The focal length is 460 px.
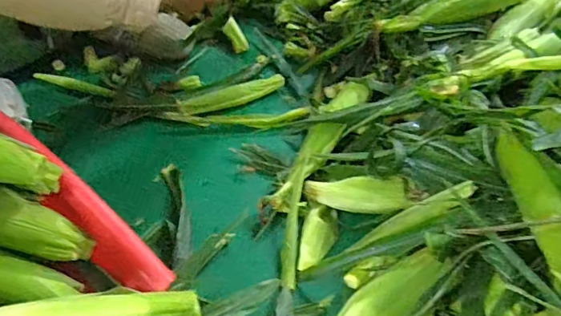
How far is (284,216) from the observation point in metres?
0.645

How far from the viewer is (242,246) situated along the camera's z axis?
621mm

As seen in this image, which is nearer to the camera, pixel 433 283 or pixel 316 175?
pixel 433 283

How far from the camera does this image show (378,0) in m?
0.738

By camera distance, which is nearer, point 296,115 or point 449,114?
point 449,114

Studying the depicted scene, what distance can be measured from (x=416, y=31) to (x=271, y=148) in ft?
0.984

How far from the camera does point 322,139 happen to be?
2.339 ft

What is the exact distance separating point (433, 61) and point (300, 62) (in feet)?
0.864

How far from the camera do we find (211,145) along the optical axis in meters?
0.740

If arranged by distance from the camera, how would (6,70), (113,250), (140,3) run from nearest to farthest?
1. (113,250)
2. (140,3)
3. (6,70)

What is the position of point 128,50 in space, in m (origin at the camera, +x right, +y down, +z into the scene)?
(-0.282, -0.200, 0.849)

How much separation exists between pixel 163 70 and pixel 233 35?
153 millimetres

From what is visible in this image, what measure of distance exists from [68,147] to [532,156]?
2.082 ft

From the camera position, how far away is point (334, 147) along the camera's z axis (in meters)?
0.718

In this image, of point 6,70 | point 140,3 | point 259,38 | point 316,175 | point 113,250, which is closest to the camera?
point 113,250

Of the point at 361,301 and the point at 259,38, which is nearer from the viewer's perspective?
the point at 361,301

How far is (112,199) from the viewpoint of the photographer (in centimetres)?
68.0

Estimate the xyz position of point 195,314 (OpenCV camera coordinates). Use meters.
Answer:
(-0.083, 0.154, 0.449)

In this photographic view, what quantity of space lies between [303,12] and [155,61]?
1.062ft

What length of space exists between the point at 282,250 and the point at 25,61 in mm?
574

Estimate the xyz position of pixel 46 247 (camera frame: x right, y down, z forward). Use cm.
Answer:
(-23.6, 9.0, 46.1)

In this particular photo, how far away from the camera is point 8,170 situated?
0.435m

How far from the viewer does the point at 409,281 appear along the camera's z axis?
1.654ft
